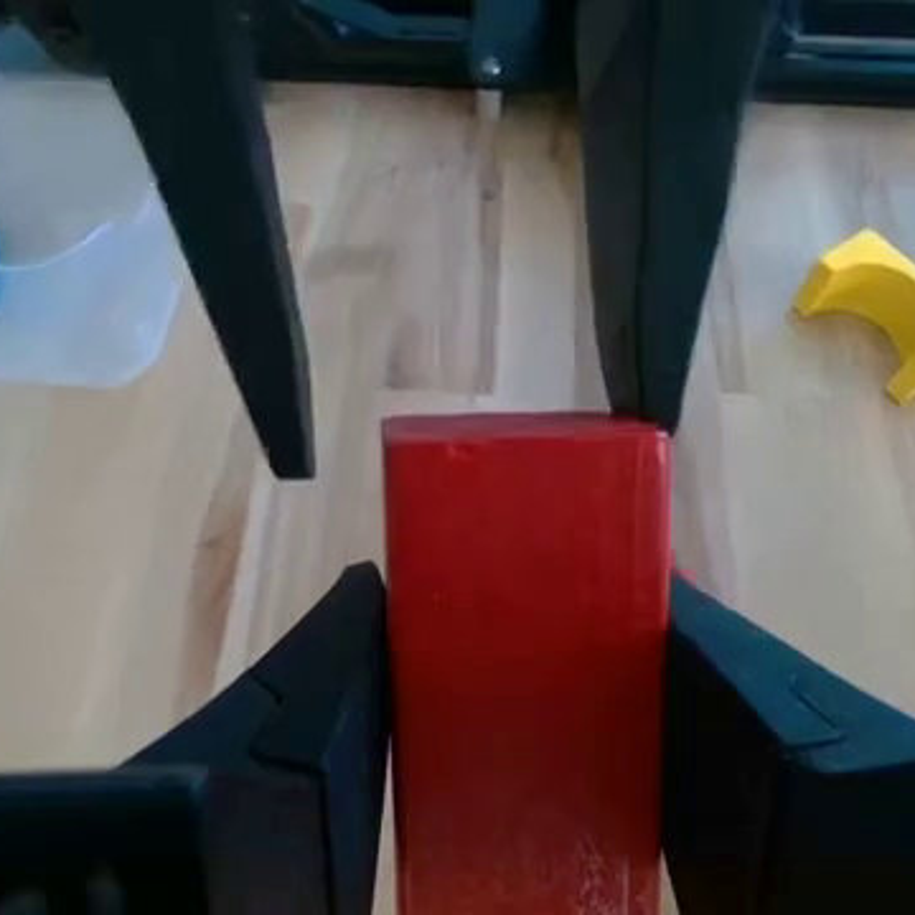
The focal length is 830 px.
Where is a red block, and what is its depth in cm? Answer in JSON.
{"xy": [522, 494], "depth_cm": 8.2}
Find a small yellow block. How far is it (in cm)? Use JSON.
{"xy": [873, 283], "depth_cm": 32.5}
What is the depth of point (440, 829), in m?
0.09
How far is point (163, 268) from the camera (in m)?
0.33
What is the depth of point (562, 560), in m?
0.08
